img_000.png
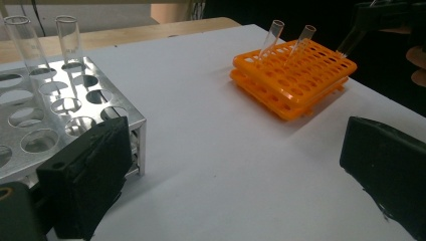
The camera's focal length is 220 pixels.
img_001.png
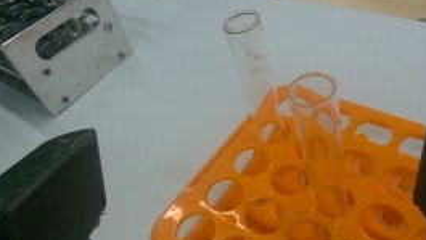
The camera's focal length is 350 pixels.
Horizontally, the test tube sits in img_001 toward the right.
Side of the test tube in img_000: left.
